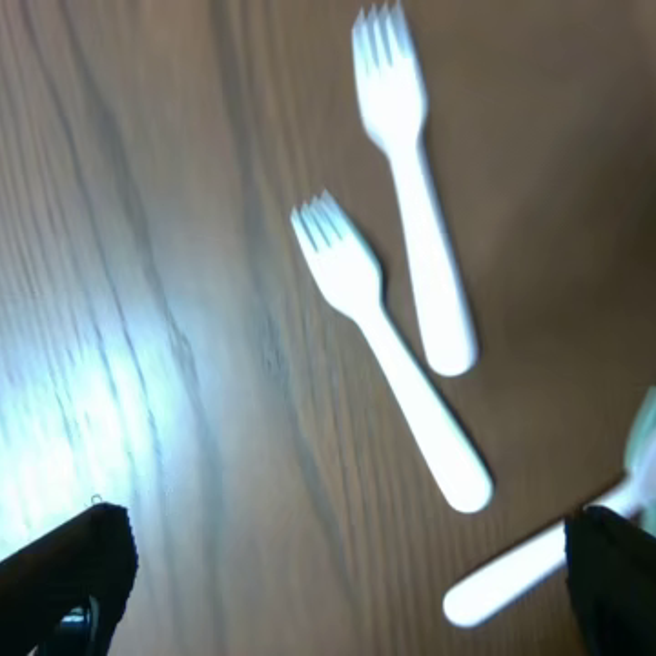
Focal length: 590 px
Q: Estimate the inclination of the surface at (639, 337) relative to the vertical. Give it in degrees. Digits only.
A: 90
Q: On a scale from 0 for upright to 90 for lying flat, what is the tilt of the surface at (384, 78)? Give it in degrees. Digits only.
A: 89
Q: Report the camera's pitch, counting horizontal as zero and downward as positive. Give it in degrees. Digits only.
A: 86
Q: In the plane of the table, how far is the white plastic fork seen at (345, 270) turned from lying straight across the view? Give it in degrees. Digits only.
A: 62
